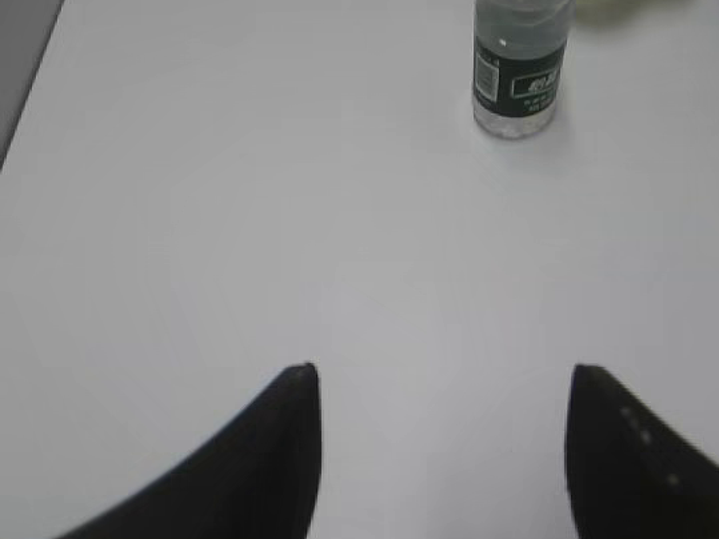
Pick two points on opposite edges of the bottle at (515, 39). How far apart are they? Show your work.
True size ≈ 5.4 cm
Edge pixels: (475, 33), (564, 48)
Size in the image = √((564 - 475)² + (48 - 33)²) = 90 px
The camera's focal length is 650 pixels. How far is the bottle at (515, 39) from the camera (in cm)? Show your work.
Depth = focal length × true size / size in the image = 650 × 5.4 / 90 = 39.0 cm
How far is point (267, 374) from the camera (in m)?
0.379
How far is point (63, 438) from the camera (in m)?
0.365
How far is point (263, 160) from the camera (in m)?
0.460
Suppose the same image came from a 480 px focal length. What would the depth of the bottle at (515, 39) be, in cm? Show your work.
Depth = focal length × true size / size in the image = 480 × 5.4 / 90 = 28.8 cm
